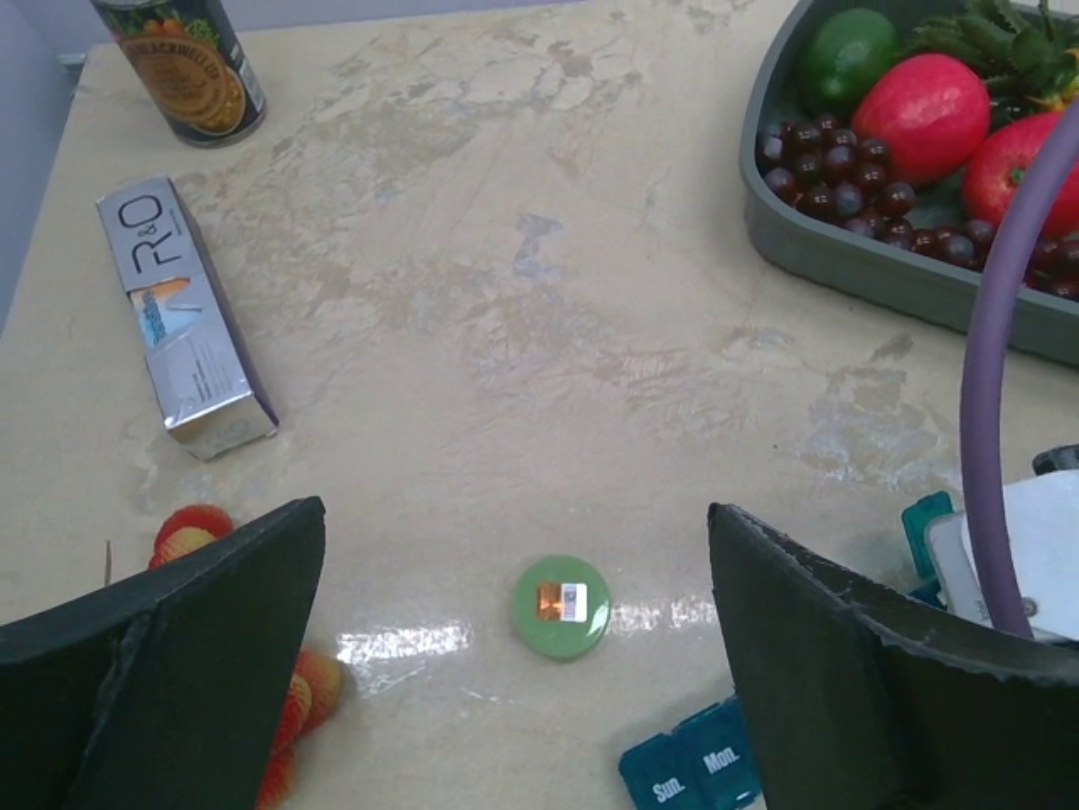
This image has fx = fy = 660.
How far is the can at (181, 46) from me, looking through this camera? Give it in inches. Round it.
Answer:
17 inches or so.
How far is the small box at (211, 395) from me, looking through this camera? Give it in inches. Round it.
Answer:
14 inches or so.
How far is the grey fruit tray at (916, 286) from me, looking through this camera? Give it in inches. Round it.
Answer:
15 inches or so.
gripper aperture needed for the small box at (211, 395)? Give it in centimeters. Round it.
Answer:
Just about 5 centimeters.
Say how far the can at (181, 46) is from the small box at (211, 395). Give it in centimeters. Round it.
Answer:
My estimate is 25 centimeters.
